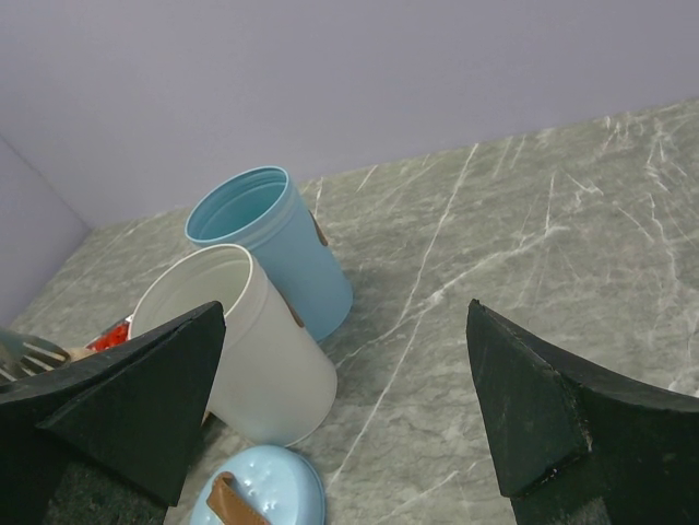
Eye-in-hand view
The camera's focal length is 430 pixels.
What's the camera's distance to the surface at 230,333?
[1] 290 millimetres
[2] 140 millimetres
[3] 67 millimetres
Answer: 1
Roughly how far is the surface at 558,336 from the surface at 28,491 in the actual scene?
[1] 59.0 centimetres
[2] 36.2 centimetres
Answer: 2
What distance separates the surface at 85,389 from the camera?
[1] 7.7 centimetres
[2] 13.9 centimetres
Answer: 1
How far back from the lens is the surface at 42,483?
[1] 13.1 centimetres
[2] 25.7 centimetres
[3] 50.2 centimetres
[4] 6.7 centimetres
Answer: 4
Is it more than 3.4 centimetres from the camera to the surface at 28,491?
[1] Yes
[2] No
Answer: 1
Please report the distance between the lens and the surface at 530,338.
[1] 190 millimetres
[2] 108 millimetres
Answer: 2
